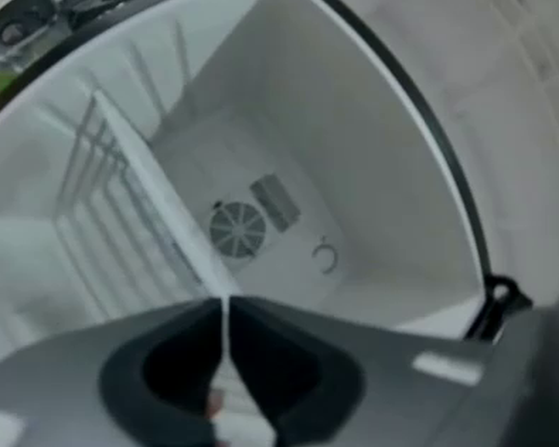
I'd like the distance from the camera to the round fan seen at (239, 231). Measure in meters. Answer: About 0.296 meters.
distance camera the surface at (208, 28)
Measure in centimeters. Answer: Around 12.9 centimeters.
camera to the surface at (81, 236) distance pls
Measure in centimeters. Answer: About 22.8 centimeters from the camera.
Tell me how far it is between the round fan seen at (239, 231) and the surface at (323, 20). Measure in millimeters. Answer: Looks like 259 millimeters.
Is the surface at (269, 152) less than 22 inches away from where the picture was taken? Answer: Yep.
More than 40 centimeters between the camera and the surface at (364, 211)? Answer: Nope.
